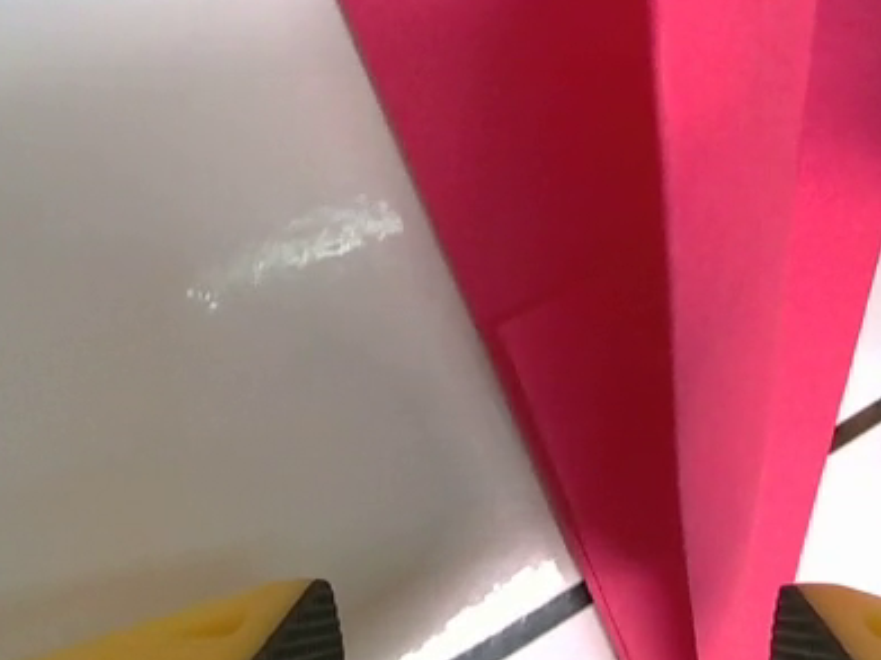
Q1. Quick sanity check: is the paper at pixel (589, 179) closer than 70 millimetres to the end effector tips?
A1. yes

